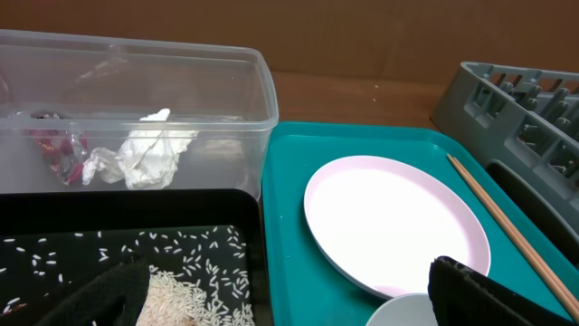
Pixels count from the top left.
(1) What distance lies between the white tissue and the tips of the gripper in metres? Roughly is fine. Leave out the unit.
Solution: 0.21
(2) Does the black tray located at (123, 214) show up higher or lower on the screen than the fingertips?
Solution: higher
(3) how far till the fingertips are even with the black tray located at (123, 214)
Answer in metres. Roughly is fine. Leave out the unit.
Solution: 0.14
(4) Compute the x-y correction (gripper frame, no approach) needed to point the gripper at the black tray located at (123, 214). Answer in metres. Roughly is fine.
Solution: left 0.15, then down 0.08
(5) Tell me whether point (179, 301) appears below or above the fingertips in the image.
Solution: below
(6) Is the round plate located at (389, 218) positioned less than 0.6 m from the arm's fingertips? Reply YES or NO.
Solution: YES
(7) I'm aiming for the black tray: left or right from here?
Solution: left
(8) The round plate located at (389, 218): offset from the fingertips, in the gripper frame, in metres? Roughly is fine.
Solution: right 0.11, then down 0.12, then forward 0.19
